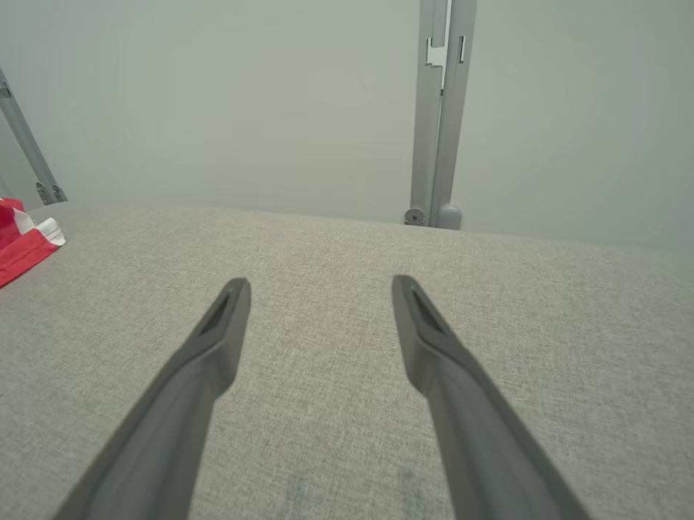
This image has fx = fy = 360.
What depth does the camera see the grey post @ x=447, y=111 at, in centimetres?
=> 56.8 cm.
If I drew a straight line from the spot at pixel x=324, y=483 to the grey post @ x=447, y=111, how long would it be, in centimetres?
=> Roughly 55.2 cm.
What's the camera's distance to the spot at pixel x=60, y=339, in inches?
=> 9.0 in, roughly.
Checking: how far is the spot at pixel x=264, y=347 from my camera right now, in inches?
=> Around 8.6 in.
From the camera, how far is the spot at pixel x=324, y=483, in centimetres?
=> Maybe 15.5 cm.
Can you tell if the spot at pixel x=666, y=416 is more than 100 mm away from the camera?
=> yes
